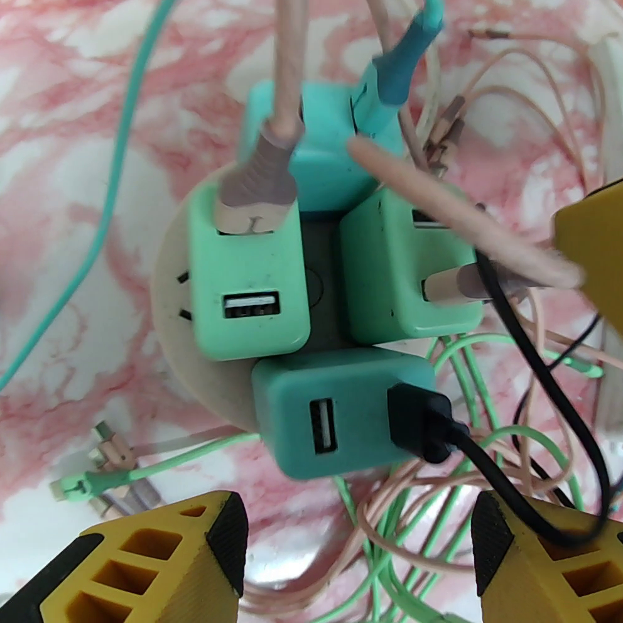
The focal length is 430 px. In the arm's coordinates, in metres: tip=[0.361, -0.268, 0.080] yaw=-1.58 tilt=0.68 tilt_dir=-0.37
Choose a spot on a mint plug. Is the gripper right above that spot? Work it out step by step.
Mint plug: pixel (407, 268)
Going straight down, the gripper lands at: (284, 446)
Error right in the image ≈ 0.016 m
Error up in the image ≈ 0.055 m
Image right, in the arm's axes = (cos(yaw), sin(yaw)) = (cos(-1.58), sin(-1.58)) = (-0.009, -1.000)
Image up, in the arm's axes = (-sin(yaw), cos(yaw)) = (1.000, -0.009)
Move = error right × image right + error up × image up = 0.016 × (-0.009, -1.000) + 0.055 × (1.000, -0.009) = (0.055, -0.016) m
New position = tip + move = (0.361, -0.268) + (0.055, -0.016) = (0.416, -0.284) m
Length of the move = √(0.055² + (-0.016)²) = 0.057 m
Lined up (within 0.02 m)? 0.057 ≥ 0.02, so no
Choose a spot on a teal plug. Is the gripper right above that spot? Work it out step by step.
Teal plug: pixel (343, 412)
Going straight down, the gripper lands at: (284, 446)
Error right in the image ≈ 0.001 m
Error up in the image ≈ 0.021 m
Image right, in the arm's axes = (cos(yaw), sin(yaw)) = (cos(-1.58), sin(-1.58)) = (-0.009, -1.000)
Image up, in the arm's axes = (-sin(yaw), cos(yaw)) = (1.000, -0.009)
Move = error right × image right + error up × image up = 0.001 × (-0.009, -1.000) + 0.021 × (1.000, -0.009) = (0.021, -0.001) m
New position = tip + move = (0.361, -0.268) + (0.021, -0.001) = (0.382, -0.269) m
Length of the move = √(0.021² + (-0.001)²) = 0.021 m
Lined up (within 0.02 m)? 0.021 ≥ 0.02, so no
